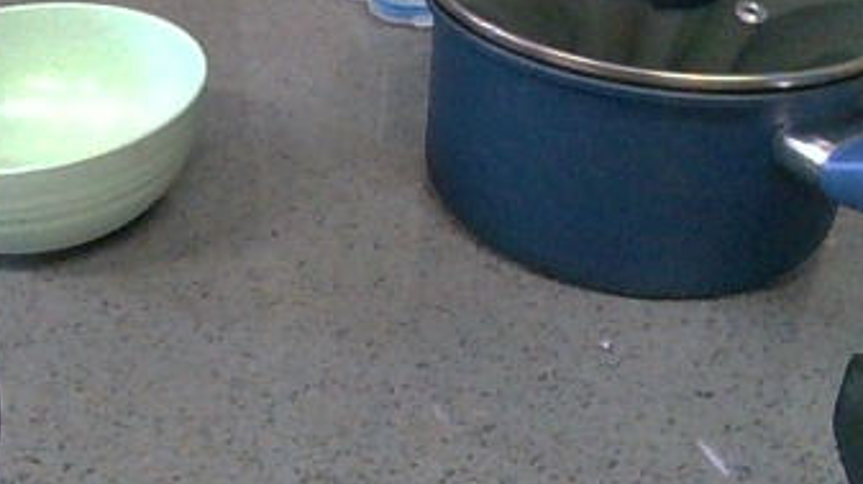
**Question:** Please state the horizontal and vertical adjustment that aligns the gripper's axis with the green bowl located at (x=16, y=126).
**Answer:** 13.0 cm to the left / 13.0 cm down

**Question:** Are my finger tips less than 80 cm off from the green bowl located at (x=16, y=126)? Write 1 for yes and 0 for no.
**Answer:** 1

